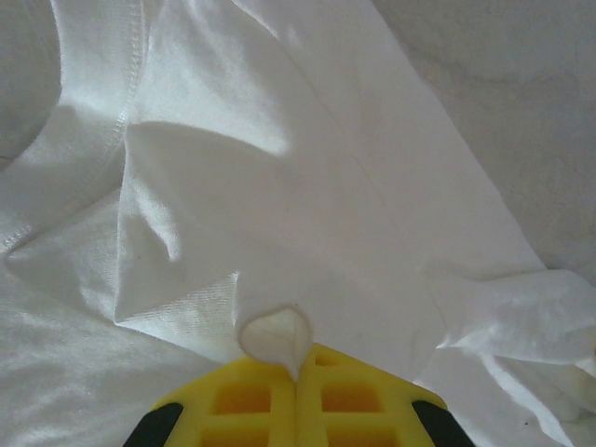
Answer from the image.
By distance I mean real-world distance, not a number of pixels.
Between the point at column 435, row 207 and the point at column 546, row 319, the distance is 154 millimeters.
Between the point at column 562, row 242 and the point at column 435, row 207, the one that comes first in depth is the point at column 435, row 207.
Comparing the point at column 546, row 319 with the point at column 24, row 136, the nearer to the camera is the point at column 24, row 136.
From the camera's viewpoint, the farther of the point at column 565, row 214 and the point at column 424, row 192 is the point at column 565, row 214.
Straight-line distance, the point at column 24, row 136 to the point at column 424, row 192: 183 millimeters.
From where the picture was taken, the point at column 250, row 161 is about 149 millimeters away.
A string stretched from the point at column 562, row 242 to the point at column 565, row 214 would measure 24 millimeters.
